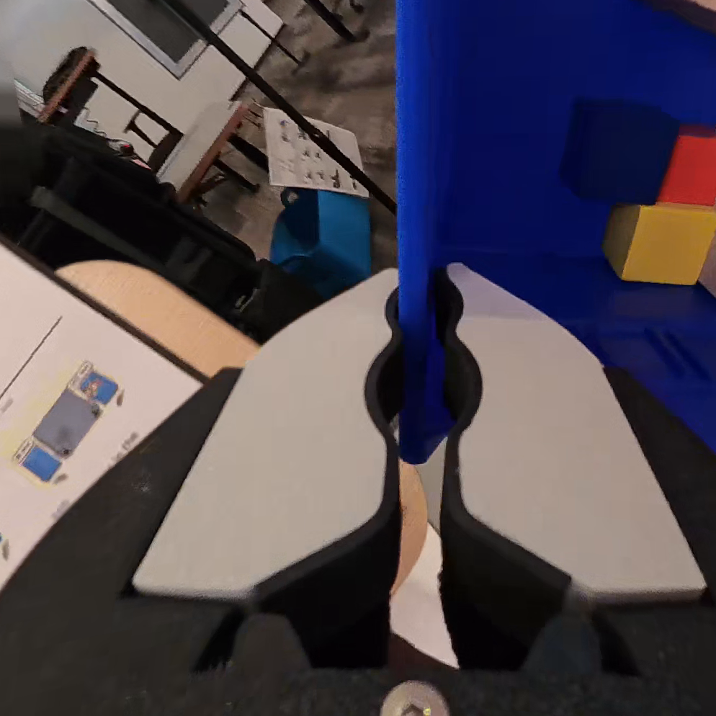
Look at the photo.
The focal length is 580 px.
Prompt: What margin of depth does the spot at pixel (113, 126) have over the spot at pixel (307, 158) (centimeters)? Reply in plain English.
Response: Depth-wise, the spot at pixel (113, 126) exceeds the spot at pixel (307, 158) by 288 cm.

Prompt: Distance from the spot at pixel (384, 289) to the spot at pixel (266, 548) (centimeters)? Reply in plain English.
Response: A string stretched from the spot at pixel (266, 548) to the spot at pixel (384, 289) would measure 6 cm.

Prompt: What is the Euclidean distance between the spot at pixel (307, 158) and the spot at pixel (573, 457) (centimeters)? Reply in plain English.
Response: The distance from the spot at pixel (307, 158) to the spot at pixel (573, 457) is 221 cm.

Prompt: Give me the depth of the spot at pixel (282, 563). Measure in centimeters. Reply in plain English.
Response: From the viewpoint of this photo, the spot at pixel (282, 563) is 7 cm away.

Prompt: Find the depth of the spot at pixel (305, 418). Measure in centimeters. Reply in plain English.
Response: The spot at pixel (305, 418) sits 9 cm from the camera.

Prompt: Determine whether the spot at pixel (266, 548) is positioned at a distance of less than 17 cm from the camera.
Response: Yes.

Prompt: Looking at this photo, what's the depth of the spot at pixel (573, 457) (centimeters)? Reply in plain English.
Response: The camera is separated from the spot at pixel (573, 457) by 8 cm.

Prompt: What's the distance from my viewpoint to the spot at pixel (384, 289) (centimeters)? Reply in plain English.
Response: The scene depth at the spot at pixel (384, 289) is 11 cm.

